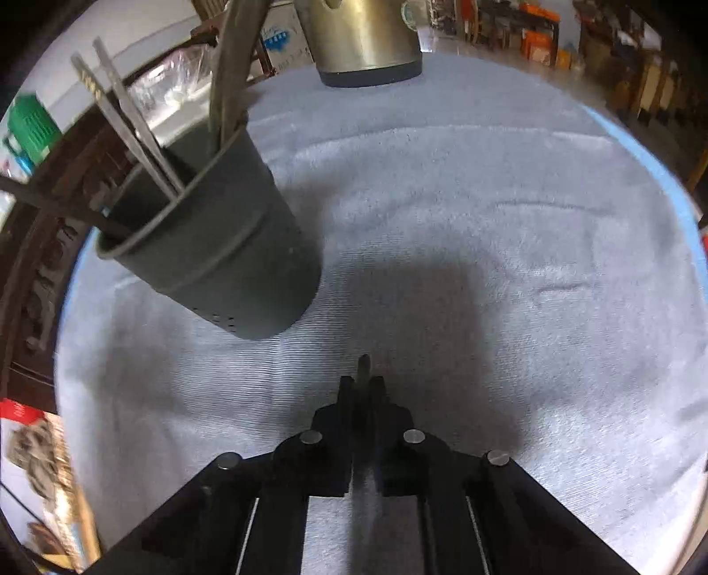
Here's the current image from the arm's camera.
Which is the more faraway one, pixel x=566, y=439 or pixel x=413, y=200?
pixel x=413, y=200
Which is the more faraway one, pixel x=163, y=343 or pixel x=524, y=364?
pixel x=163, y=343
Which is the more faraway one, pixel x=382, y=338 or pixel x=289, y=143?
pixel x=289, y=143
Camera-to-pixel x=580, y=230 range? Roughly is fine. Spell it out.
five inches
